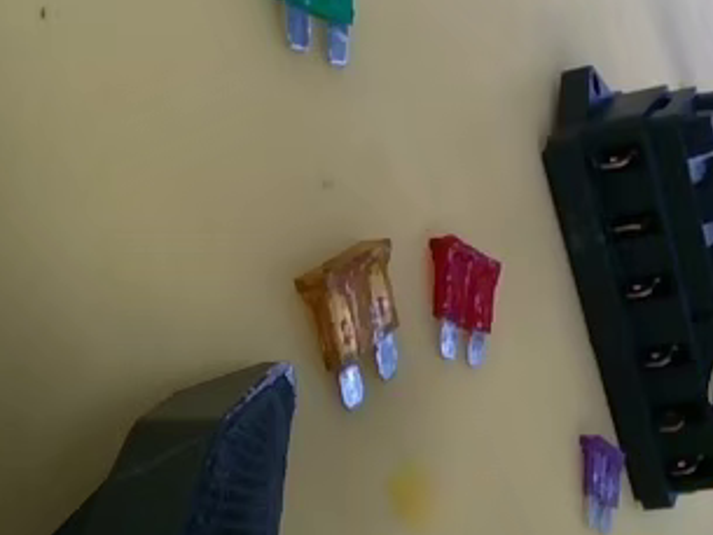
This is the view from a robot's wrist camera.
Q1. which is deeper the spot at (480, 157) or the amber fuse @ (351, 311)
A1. The spot at (480, 157)

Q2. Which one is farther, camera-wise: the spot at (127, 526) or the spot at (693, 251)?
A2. The spot at (693, 251)

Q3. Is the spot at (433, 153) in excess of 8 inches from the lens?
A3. No

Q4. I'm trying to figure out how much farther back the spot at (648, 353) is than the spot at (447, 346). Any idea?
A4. 2.3 inches

